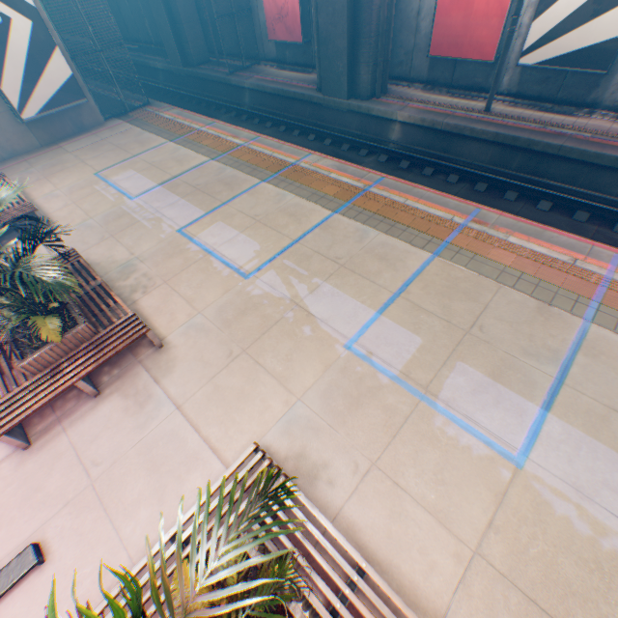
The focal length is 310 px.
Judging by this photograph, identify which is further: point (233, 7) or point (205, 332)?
point (233, 7)

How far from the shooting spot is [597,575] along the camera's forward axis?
3.56m

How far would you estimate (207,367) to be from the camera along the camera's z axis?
19.1 ft

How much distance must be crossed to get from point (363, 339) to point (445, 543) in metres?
3.17

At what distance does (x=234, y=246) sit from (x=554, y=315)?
7155mm

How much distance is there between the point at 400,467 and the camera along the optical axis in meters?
4.45

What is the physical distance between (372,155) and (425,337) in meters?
10.2

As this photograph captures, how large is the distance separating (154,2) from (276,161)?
17620 mm

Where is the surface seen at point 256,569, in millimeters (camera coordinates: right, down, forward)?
(-548, 2709, 3217)

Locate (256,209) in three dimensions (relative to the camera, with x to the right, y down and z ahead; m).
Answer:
(-1.54, -2.93, 9.07)

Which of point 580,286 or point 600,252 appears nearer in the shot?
point 580,286

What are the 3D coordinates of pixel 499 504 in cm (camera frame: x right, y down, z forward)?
(251, 257, 407)

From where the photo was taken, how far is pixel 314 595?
3223 mm

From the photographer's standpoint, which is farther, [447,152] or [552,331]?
[447,152]

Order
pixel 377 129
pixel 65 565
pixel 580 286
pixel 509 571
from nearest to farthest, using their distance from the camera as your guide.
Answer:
pixel 509 571, pixel 65 565, pixel 580 286, pixel 377 129

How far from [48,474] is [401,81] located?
18465 millimetres

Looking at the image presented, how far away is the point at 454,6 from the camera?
11.1 meters

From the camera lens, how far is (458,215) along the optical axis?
8.05 metres

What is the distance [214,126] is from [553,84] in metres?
13.2

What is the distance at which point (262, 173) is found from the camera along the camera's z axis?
10477 mm

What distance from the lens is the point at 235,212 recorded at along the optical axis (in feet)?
29.7

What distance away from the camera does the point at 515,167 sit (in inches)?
429

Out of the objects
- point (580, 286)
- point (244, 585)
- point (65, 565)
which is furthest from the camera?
point (580, 286)
